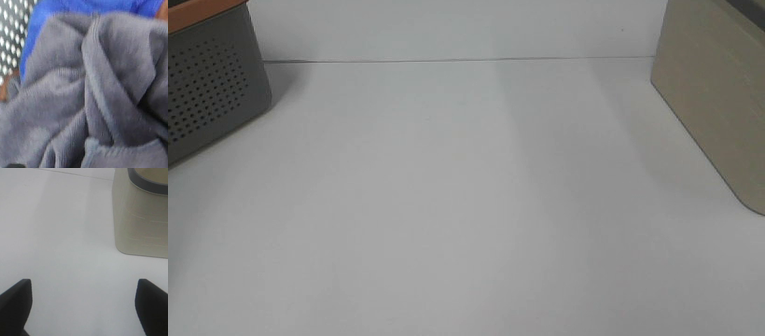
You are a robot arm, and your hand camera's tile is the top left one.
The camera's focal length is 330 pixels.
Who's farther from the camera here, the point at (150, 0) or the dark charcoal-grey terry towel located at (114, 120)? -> point at (150, 0)
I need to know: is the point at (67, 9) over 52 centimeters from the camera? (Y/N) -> N
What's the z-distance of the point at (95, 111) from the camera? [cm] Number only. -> 21.9
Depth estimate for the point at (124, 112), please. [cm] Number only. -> 21.5
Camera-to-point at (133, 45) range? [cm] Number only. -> 21.1
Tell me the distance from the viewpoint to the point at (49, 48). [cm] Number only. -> 24.0
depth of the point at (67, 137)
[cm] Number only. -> 21.9
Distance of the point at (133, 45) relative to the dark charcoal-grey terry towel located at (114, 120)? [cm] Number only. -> 5.0
